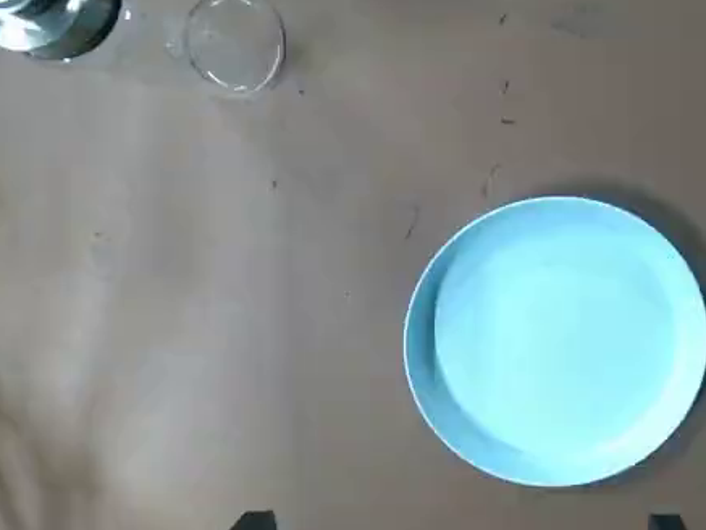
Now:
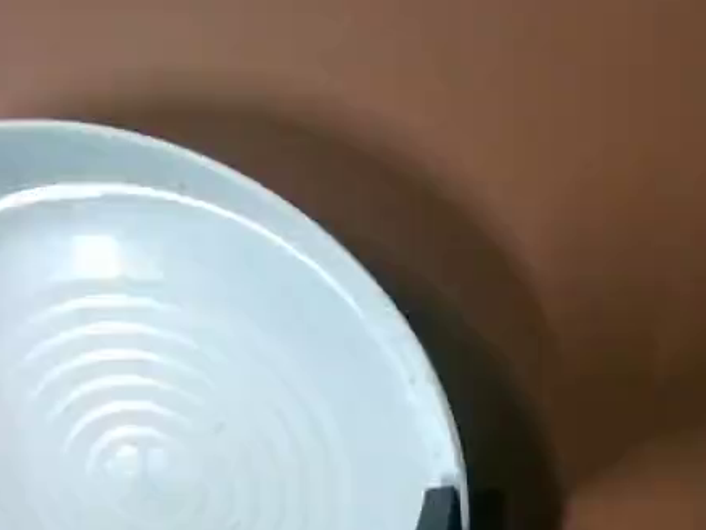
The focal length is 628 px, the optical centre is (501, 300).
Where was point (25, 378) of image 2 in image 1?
[494, 313]
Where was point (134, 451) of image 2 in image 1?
[535, 344]
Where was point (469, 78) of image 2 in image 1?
[685, 194]
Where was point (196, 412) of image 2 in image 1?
[564, 327]
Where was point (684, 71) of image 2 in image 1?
out of view
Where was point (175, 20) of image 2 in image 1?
[577, 174]
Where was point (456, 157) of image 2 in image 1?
[678, 223]
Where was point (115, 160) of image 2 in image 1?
[557, 226]
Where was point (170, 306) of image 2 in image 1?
[560, 282]
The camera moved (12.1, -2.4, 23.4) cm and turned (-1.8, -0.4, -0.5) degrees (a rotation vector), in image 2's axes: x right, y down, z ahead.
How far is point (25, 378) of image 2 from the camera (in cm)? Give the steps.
In image 1: (494, 313)
Lens distortion: small
Corrected for the turn = (494, 313) rotated by (1.8, 0.4, 0.5) degrees = (498, 293)
Disparity in x = 498 - 25 = 473 px
Pixels from centre = 498 - 501 = -3 px
Depth = (focal length · move right - pixels from centre · move ahead) / disparity = (628 · 12.1 - (-3) · 23.4) / 473 = (7598.8 - (-70.2)) / 473 = 7669 / 473 = 16.2 cm
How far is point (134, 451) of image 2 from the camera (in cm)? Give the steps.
In image 1: (535, 344)
Lens distortion: small
Corrected for the turn = (535, 344) rotated by (1.8, 0.4, 0.5) degrees = (539, 325)
Disparity in x = 539 - 134 = 405 px
Pixels from centre = 539 - 501 = 38 px
Depth = (focal length · move right - pixels from centre · move ahead) / disparity = (628 · 12.1 - 38 · 23.4) / 405 = (7598.8 - 889.2) / 405 = 6709.6 / 405 = 16.6 cm
